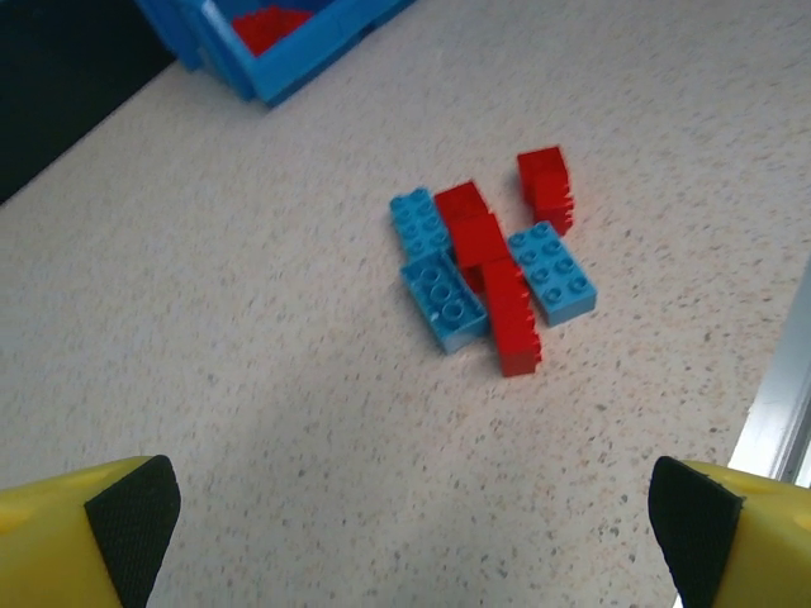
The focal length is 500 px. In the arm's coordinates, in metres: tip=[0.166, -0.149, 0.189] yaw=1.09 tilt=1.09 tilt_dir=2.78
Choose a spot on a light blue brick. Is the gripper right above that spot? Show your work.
Light blue brick: pixel (421, 228)
Spot straight below the gripper: (499, 580)
Gap right in the image ≈ -0.032 m
Gap up in the image ≈ 0.215 m
Image right, in the arm's axes = (cos(yaw), sin(yaw)) = (cos(1.09), sin(1.09)) = (0.462, 0.887)
Image up, in the arm's axes = (-sin(yaw), cos(yaw)) = (-0.887, 0.462)
Move = gap right × image right + gap up × image up = -0.032 × (0.462, 0.887) + 0.215 × (-0.887, 0.462) = (-0.205, 0.071) m
New position = tip + move = (0.166, -0.149) + (-0.205, 0.071) = (-0.039, -0.078) m
Distance to move = √((-0.205)² + 0.071²) = 0.217 m
Lined up (within 0.02 m)? 0.217 ≥ 0.02, so no
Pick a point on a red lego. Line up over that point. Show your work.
Red lego: pixel (463, 202)
Spot straight below the gripper: (499, 580)
Gap right in the image ≈ 0.000 m
Gap up in the image ≈ 0.230 m
Image right, in the arm's axes = (cos(yaw), sin(yaw)) = (cos(1.09), sin(1.09)) = (0.462, 0.887)
Image up, in the arm's axes = (-sin(yaw), cos(yaw)) = (-0.887, 0.462)
Move = gap right × image right + gap up × image up = 0.000 × (0.462, 0.887) + 0.230 × (-0.887, 0.462) = (-0.204, 0.106) m
New position = tip + move = (0.166, -0.149) + (-0.204, 0.106) = (-0.038, -0.043) m
Distance to move = √((-0.204)² + 0.106²) = 0.230 m
Lined up before moving (within 0.02 m)? 0.230 ≥ 0.02, so no
